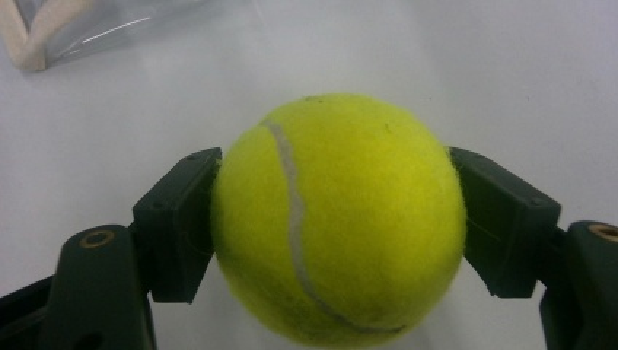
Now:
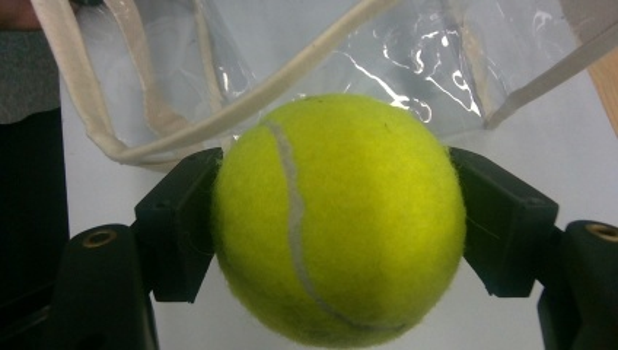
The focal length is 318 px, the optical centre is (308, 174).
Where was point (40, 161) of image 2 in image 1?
out of view
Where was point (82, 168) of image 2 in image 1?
out of view
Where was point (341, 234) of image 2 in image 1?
moved
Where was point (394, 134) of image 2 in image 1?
moved
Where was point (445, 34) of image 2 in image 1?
out of view
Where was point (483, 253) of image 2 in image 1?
on the gripper
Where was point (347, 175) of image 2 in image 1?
moved
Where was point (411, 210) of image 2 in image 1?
moved
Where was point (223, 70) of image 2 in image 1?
out of view
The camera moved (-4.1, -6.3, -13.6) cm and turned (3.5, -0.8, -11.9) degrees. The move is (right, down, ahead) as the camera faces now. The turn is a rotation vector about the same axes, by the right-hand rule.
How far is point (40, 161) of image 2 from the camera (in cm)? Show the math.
Same point in image 1: out of view, so can't triangulate
Estimated depth ≈ 39.1 cm
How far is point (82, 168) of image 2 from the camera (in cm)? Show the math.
Same point in image 1: out of view, so can't triangulate
Estimated depth ≈ 28.8 cm
